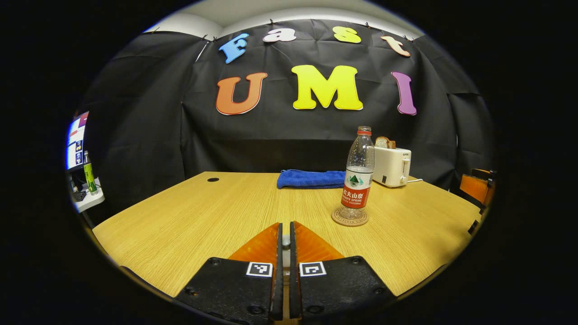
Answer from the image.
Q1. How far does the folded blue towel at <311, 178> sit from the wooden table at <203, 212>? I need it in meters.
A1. 0.384

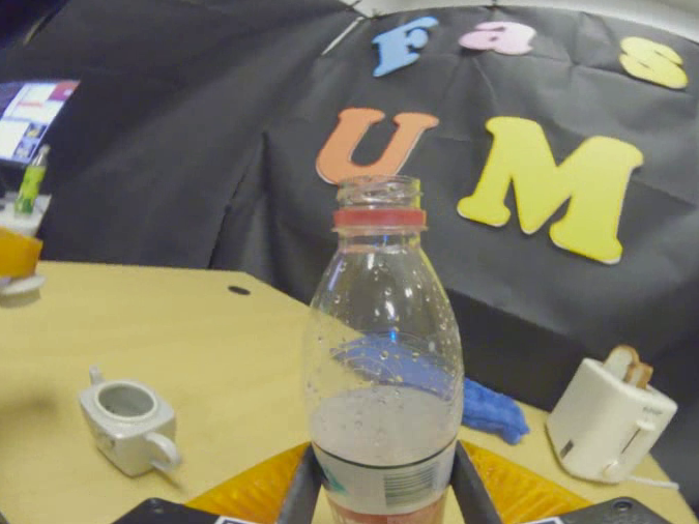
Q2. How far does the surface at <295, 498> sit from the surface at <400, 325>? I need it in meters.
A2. 0.075

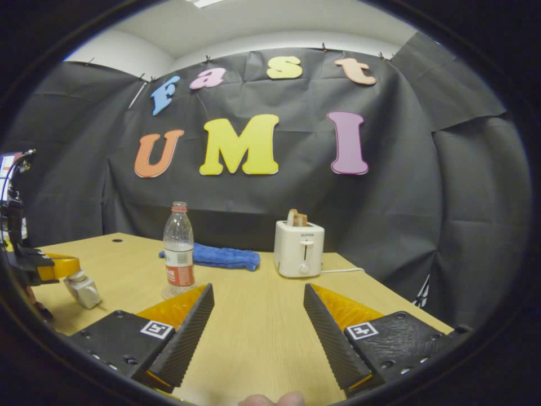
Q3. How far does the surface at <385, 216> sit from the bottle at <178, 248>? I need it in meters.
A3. 0.713

